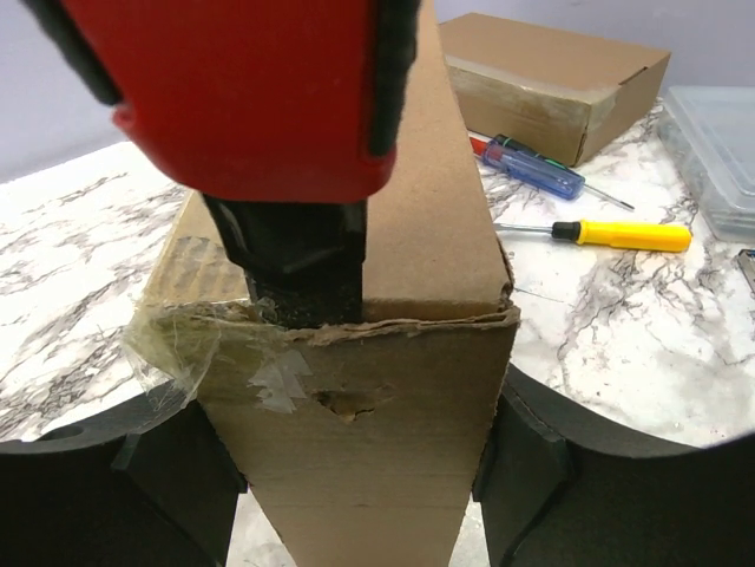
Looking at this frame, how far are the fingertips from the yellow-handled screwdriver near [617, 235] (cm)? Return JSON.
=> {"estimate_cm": 27.8}
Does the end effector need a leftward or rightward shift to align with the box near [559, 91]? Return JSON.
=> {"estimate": "right"}
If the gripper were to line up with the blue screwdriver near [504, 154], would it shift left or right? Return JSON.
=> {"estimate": "right"}
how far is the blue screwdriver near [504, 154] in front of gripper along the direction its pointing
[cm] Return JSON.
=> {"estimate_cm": 29.5}
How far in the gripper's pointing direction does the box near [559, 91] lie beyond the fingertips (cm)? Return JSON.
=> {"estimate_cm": 32.5}
